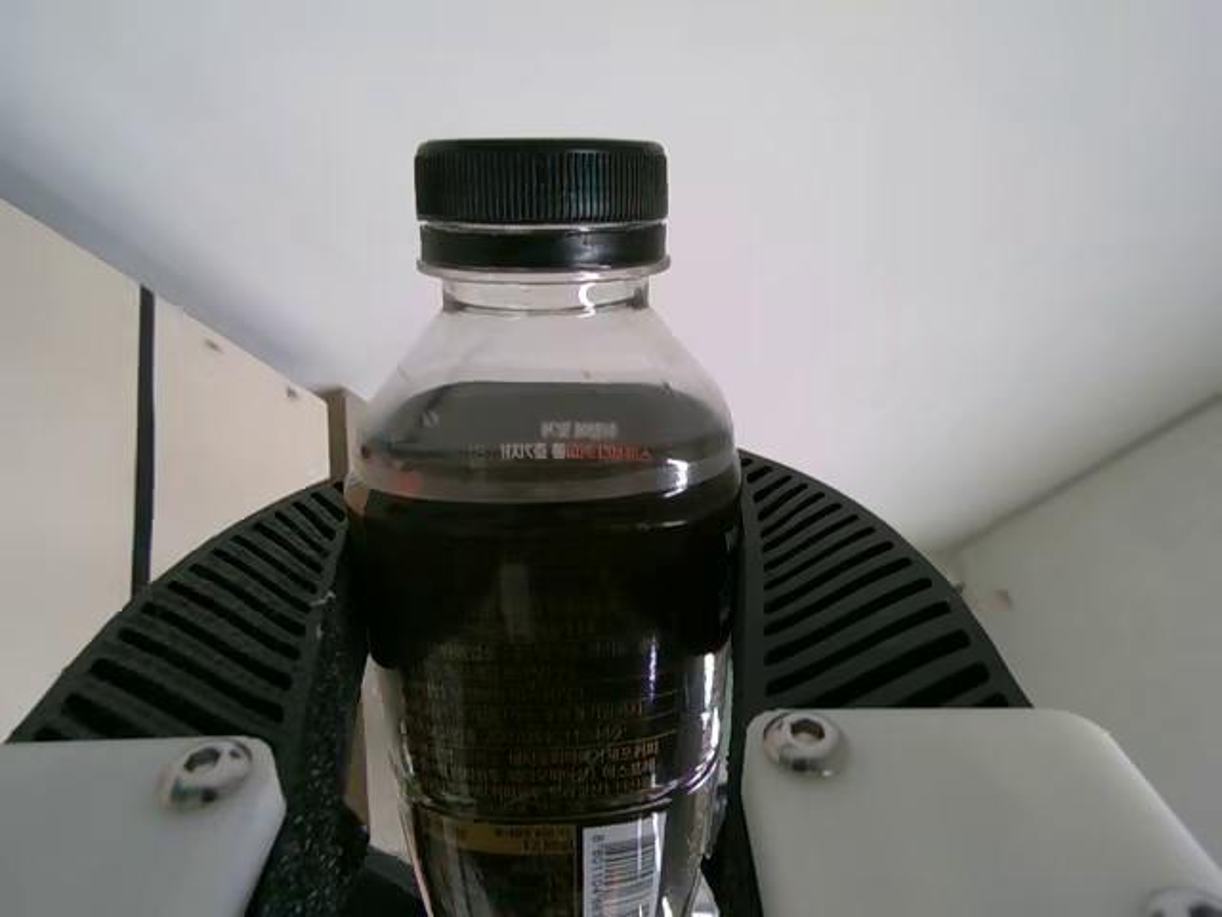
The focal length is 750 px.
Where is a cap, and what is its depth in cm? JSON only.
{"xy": [503, 205], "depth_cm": 9.8}
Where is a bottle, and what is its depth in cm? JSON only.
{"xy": [545, 478], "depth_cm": 9.5}
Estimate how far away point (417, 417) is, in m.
0.102
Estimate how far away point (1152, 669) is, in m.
1.859
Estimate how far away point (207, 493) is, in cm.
67.6
